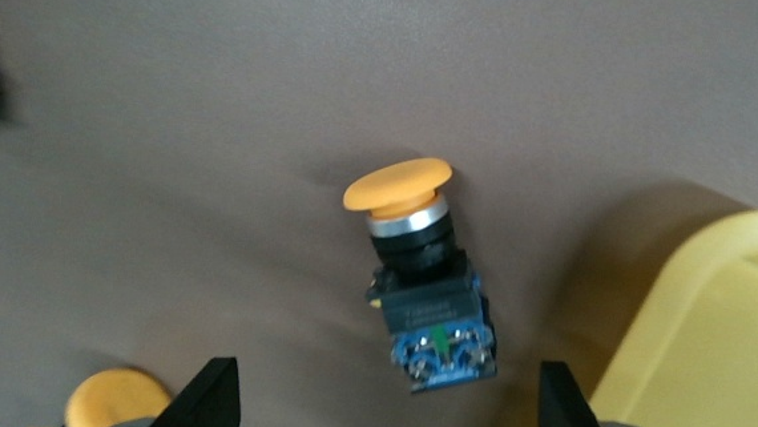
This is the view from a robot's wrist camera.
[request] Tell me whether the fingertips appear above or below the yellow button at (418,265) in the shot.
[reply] below
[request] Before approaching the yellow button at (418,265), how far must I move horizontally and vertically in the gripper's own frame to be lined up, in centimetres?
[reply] 0.7 cm to the right, 3.2 cm up
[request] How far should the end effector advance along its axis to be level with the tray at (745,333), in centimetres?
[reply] 3.6 cm
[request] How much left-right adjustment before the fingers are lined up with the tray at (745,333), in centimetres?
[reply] 13.6 cm to the right
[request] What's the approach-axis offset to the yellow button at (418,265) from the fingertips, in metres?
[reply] 0.012 m
